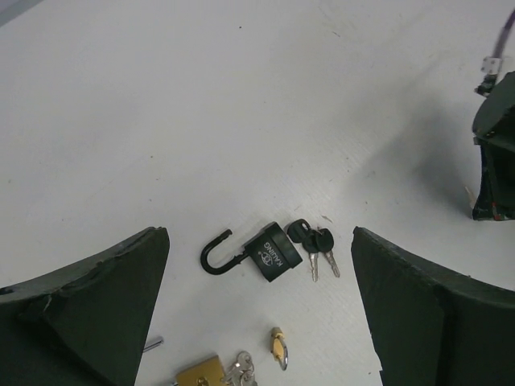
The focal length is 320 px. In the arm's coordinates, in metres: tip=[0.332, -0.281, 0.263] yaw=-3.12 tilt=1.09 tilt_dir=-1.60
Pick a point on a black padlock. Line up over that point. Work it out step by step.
Black padlock: at (270, 249)
Going straight down, the gripper lands at: (239, 252)
Error right in the picture ≈ 0.035 m
Error up in the picture ≈ 0.003 m
Picture right, in the arm's axes = (cos(yaw), sin(yaw)) = (cos(-3.12), sin(-3.12)) = (-1.000, -0.022)
Picture up, in the arm's axes = (-sin(yaw), cos(yaw)) = (0.022, -1.000)
Move = error right · picture right + error up · picture up = 0.035 · (-1.000, -0.022) + 0.003 · (0.022, -1.000) = (-0.035, -0.004) m
Target = tip + move = (0.332, -0.281) + (-0.035, -0.004) = (0.297, -0.285) m
Length of the move = √((-0.035)² + (-0.004)²) = 0.035 m
Lined up before moving (within 0.02 m)? 0.035 ≥ 0.02, so no
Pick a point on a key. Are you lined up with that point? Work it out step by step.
Key: at (310, 247)
Going straight down, the gripper lands at: (239, 252)
Error right in the picture ≈ 0.086 m
Error up in the picture ≈ 0.008 m
Picture right, in the arm's axes = (cos(yaw), sin(yaw)) = (cos(-3.12), sin(-3.12)) = (-1.000, -0.022)
Picture up, in the arm's axes = (-sin(yaw), cos(yaw)) = (0.022, -1.000)
Move = error right · picture right + error up · picture up = 0.086 · (-1.000, -0.022) + 0.008 · (0.022, -1.000) = (-0.086, -0.010) m
Target = tip + move = (0.332, -0.281) + (-0.086, -0.010) = (0.246, -0.291) m
Length of the move = √((-0.086)² + (-0.010)²) = 0.087 m
Lined up (within 0.02 m)? 0.087 ≥ 0.02, so no
